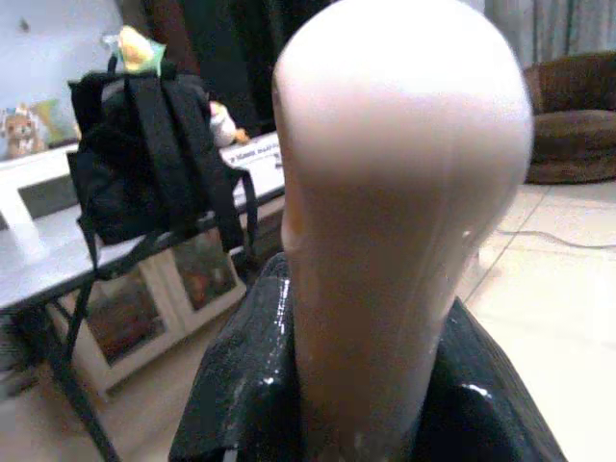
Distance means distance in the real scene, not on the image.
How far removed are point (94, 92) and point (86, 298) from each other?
16.97 inches

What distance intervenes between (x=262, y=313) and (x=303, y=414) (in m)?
0.017

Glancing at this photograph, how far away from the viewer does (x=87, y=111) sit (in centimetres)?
71.9

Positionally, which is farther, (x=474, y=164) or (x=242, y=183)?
(x=242, y=183)

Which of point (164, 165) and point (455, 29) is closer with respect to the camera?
point (455, 29)

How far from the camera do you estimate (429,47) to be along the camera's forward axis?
0.190 feet

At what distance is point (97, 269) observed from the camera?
0.696m

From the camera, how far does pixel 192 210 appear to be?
715 millimetres

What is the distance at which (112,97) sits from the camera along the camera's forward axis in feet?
2.143

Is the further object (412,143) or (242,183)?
(242,183)

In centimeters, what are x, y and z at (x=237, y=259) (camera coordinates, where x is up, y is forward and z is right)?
(-5.6, 79.4, -14.8)

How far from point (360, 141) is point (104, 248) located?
81.6cm

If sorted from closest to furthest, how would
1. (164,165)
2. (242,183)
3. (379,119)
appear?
(379,119), (164,165), (242,183)

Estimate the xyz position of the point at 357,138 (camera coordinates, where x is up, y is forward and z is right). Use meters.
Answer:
(0.014, 0.057, 0.007)

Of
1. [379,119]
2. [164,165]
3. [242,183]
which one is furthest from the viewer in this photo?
[242,183]

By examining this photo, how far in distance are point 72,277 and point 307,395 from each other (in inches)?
29.16

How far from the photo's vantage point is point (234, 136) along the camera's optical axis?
0.923 metres

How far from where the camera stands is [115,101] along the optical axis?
655 mm

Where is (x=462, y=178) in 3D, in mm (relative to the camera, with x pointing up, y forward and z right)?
(8, 59, 23)

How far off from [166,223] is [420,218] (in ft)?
2.522

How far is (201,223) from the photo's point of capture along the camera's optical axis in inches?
30.01

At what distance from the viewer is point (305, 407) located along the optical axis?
0.061 m
